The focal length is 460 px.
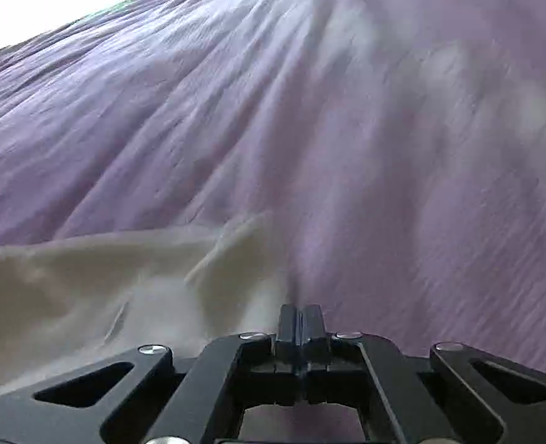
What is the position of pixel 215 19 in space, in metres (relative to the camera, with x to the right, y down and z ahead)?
(-0.091, -0.304, 0.650)

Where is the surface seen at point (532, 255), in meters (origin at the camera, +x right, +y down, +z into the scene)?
(0.107, 0.015, 0.170)

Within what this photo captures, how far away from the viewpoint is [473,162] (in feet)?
0.75

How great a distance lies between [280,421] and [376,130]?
19.4 centimetres

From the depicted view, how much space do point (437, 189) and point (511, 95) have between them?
11.5cm

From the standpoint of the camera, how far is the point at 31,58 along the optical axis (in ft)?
2.63

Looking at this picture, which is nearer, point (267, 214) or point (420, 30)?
point (267, 214)

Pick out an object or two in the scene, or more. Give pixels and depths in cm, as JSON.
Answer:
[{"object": "garment", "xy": [54, 306], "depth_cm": 23.6}]

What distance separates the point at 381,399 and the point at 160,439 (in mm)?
36

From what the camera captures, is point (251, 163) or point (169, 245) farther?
point (251, 163)

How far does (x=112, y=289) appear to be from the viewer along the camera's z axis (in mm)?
235

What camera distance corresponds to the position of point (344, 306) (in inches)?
7.02

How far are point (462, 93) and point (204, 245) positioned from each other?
196mm

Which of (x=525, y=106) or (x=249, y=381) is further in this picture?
(x=525, y=106)

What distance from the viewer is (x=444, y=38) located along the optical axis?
14.43 inches

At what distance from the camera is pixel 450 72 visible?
0.31 metres

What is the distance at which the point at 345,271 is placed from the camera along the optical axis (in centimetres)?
19.4

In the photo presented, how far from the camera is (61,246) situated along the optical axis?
27.3 centimetres
